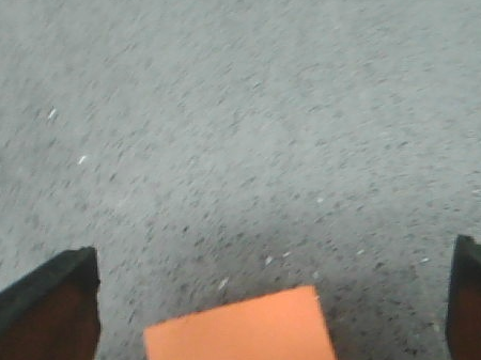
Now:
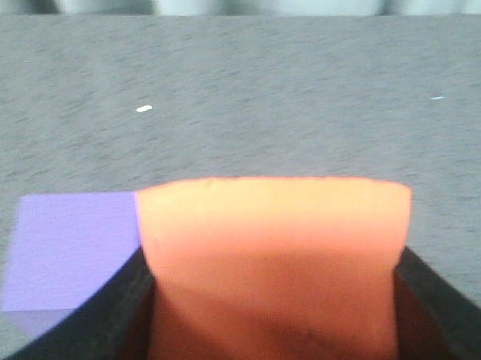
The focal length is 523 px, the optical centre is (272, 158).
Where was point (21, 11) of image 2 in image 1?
out of view
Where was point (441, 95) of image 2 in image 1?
out of view
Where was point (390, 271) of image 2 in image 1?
moved
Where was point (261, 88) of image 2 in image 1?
out of view
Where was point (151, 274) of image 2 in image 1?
on the gripper
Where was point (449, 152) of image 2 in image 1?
[303, 55]
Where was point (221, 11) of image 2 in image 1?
out of view
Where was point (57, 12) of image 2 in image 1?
out of view
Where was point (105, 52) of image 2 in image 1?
out of view
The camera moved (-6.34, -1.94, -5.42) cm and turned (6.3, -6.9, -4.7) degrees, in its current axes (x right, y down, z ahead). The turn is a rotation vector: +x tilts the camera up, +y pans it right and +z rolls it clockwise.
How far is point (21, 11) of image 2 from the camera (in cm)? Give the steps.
In image 1: out of view, so can't triangulate
Depth by eye ≈ 44.2 cm
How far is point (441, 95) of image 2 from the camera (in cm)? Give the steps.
In image 1: out of view, so can't triangulate
Depth by eye ≈ 39.5 cm
